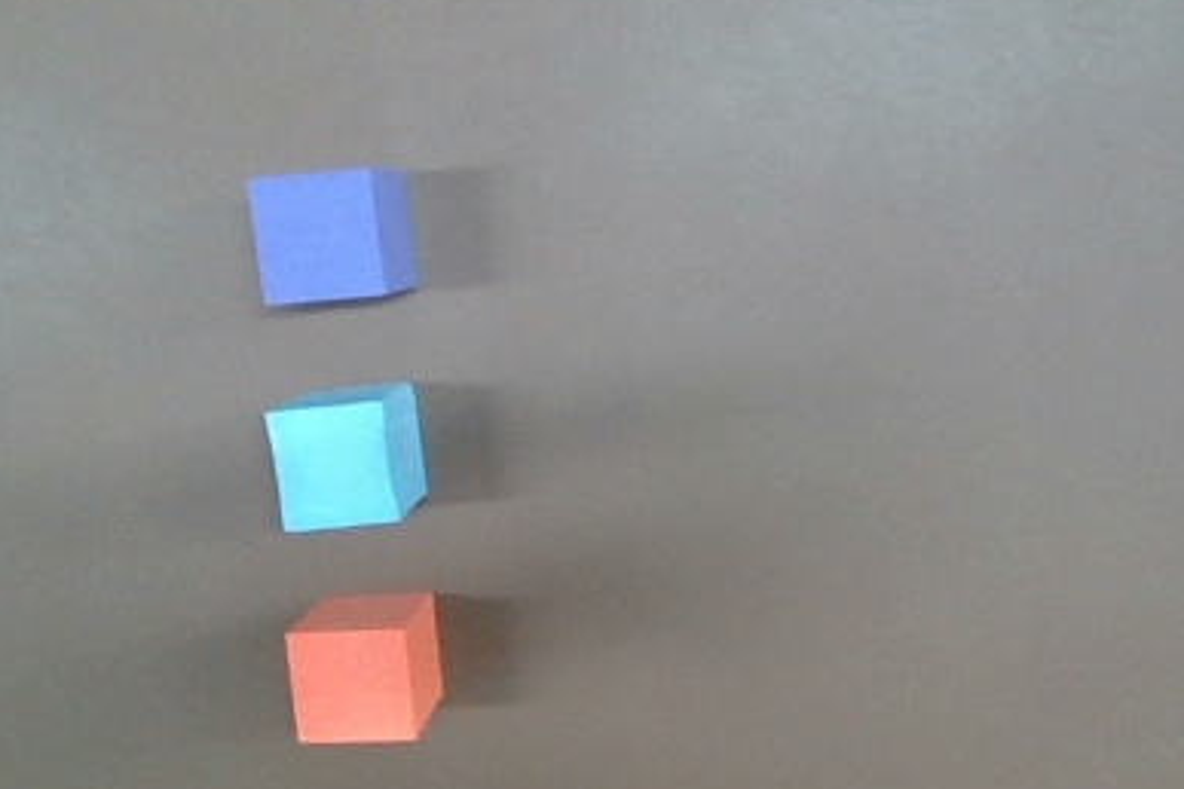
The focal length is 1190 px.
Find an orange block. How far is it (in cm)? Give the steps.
Position in the image: (365, 680)
Endpoints: (292, 673), (439, 665)
Size in the image = √((439 − 292)² + (673 − 665)²) = 147 px
Real size ≈ 7.5 cm
Distance = focal length × real size / size in the image = 1190 × 7.5 / 147 = 60.7 cm
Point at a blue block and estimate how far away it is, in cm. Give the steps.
Position in the image: (347, 448)
Endpoints: (278, 467), (420, 449)
Size in the image = √((420 − 278)² + (467 − 449)²) = 143 px
Real size ≈ 7.2 cm
Distance = focal length × real size / size in the image = 1190 × 7.2 / 143 = 59.9 cm
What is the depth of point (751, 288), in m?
0.613
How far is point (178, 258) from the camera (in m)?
0.623
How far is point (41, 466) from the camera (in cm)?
65.2
